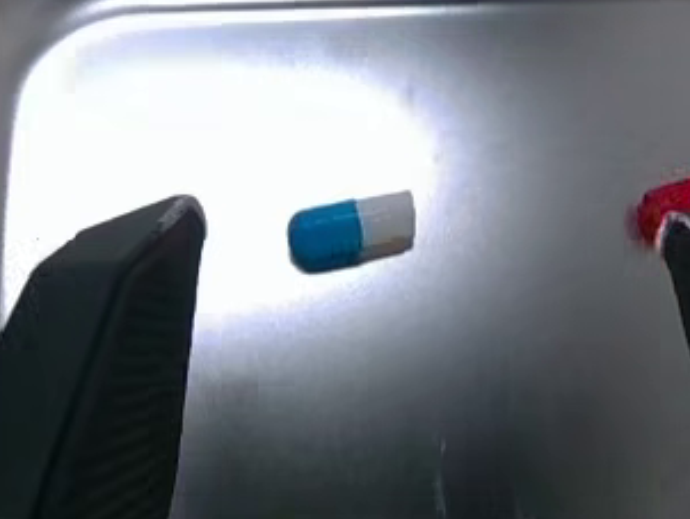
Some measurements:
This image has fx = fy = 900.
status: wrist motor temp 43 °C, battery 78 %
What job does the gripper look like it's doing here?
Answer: It looks like it's lining up to pick up the blue and white capsule.
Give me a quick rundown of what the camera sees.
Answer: A blue and white capsule-shaped object lies on a shiny grey metallic surface, with a bright glare around it. Dark gripper fingers show at the left and right edges. Something red is partly visible at the right edge, next to the finger there.
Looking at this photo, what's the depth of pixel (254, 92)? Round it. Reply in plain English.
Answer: From the viewpoint of this photo, pixel (254, 92) is 15 cm away.
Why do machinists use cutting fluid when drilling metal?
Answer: It cools and lubricates the cut, so the bit lasts longer and the hole comes out cleaner.
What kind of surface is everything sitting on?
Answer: A smooth, shiny grey surface that looks like a metal tray with a rounded corner.
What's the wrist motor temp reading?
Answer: 43 °C
